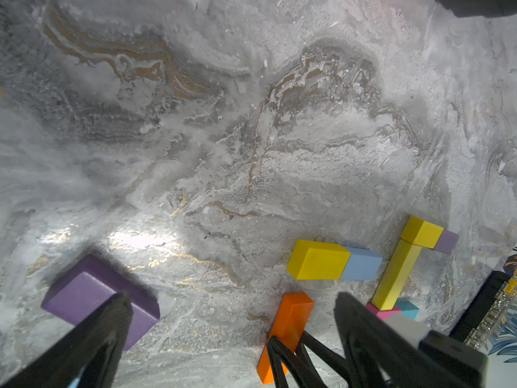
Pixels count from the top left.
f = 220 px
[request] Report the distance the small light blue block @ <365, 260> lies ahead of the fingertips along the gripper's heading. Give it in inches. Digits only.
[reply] 4.2
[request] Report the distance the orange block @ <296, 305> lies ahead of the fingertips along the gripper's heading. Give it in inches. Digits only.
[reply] 2.9
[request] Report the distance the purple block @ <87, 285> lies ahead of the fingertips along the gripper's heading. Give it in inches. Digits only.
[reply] 0.8
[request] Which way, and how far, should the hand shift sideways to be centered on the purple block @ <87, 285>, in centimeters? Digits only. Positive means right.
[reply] -8.0
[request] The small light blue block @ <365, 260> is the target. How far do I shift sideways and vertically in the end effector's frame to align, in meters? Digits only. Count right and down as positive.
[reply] [0.139, 0.081]
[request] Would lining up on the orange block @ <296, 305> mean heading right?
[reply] Yes
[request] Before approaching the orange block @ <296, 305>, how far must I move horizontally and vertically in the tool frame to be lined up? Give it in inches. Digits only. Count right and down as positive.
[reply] [2.4, 4.0]
